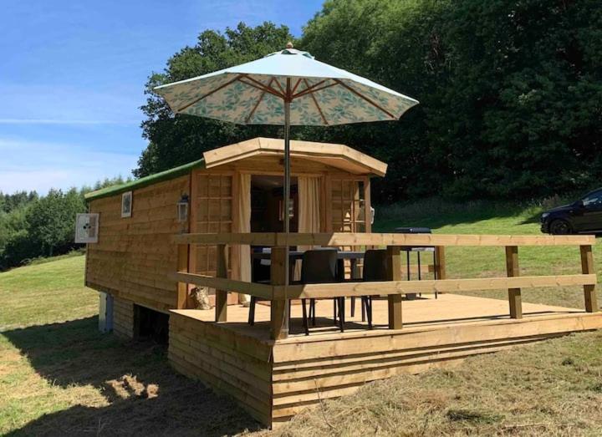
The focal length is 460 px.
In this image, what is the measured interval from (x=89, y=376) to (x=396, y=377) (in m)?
4.52

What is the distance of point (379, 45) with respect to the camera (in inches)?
1105

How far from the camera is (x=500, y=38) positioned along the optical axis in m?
21.9

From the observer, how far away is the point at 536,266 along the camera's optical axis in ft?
31.7

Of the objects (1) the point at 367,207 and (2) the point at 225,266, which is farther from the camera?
(1) the point at 367,207

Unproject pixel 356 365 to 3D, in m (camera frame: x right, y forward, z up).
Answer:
(0.49, 4.05, -1.30)

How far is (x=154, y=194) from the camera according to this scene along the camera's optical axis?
7754 mm

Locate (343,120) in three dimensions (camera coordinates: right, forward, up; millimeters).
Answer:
(440, 4781, 1020)

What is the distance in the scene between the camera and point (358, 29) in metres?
28.9

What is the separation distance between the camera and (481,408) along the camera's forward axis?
358cm

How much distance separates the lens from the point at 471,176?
2212 cm

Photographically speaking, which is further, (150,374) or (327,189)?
(327,189)

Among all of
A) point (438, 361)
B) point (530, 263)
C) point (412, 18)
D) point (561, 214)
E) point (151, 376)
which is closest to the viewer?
point (438, 361)

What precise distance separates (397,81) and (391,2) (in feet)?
17.0

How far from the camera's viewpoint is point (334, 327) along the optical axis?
4.50m

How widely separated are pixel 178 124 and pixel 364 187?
24.4 m

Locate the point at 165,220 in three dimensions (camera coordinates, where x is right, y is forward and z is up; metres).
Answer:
(-2.10, 7.13, -0.03)

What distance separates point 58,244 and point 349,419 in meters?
46.3

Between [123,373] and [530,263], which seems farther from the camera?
[530,263]

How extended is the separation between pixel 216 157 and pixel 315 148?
1.50m

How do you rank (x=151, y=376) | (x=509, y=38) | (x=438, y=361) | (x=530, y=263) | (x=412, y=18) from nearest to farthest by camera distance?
(x=438, y=361) < (x=151, y=376) < (x=530, y=263) < (x=509, y=38) < (x=412, y=18)

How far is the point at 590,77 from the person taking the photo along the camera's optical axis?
60.3ft

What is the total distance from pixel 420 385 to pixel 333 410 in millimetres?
880
